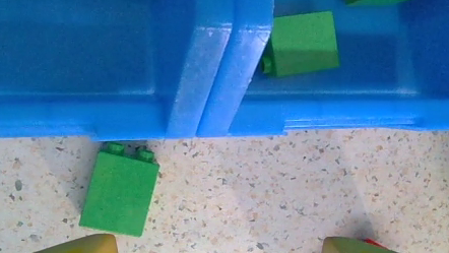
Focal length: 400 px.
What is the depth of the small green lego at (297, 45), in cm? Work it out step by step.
Real size ≈ 3.1 cm
Edges: (293, 15), (301, 72)
Size in the image = √((301 − 293)² + (72 − 15)²) = 58 px
Distance from the camera = focal length × real size ÷ size in the image = 400 × 3.1 ÷ 58 = 21.4 cm
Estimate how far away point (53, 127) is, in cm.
15.1
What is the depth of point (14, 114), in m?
0.146
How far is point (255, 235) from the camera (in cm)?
23.1
